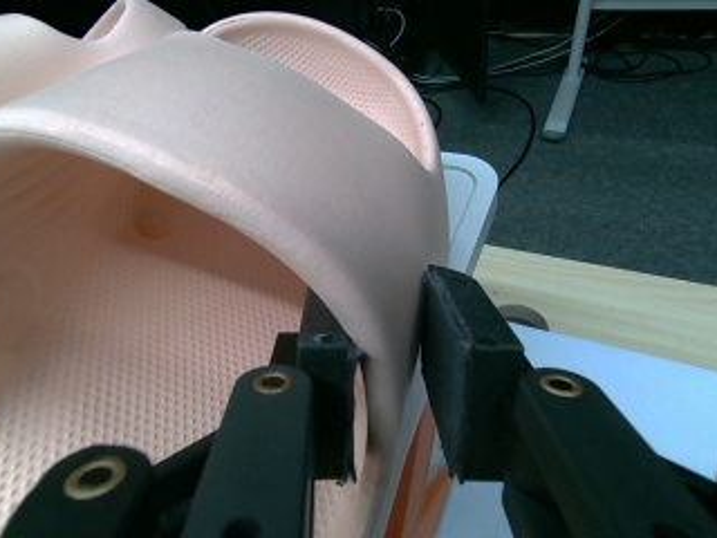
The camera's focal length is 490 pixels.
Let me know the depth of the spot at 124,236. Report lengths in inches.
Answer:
About 6.3 inches from the camera.
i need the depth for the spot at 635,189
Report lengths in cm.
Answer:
The depth is 137.9 centimetres.
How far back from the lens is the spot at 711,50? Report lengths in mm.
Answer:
I'd say 1777 millimetres.
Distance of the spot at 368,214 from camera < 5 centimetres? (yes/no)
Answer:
no
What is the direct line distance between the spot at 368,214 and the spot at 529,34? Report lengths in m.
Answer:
About 2.326 metres, straight-line.
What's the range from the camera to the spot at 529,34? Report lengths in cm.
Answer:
I'd estimate 207.6 centimetres.
